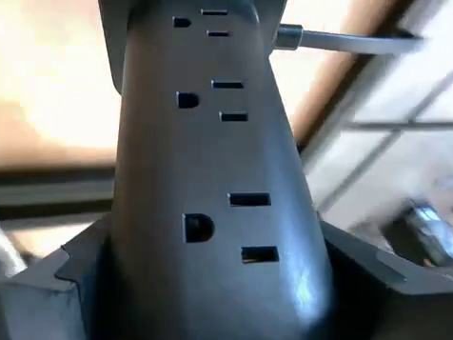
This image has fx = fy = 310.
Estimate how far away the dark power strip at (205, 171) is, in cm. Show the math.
Real size ≈ 5.0 cm
Opposite edges: (116, 171), (302, 171)
Size in the image = 302 - 116 = 186 px
Depth = focal length * real size / size in the image = 310 * 5.0 / 186 = 8.3 cm
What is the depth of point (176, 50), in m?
0.098
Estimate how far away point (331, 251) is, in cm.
7.7
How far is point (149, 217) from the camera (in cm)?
7.2
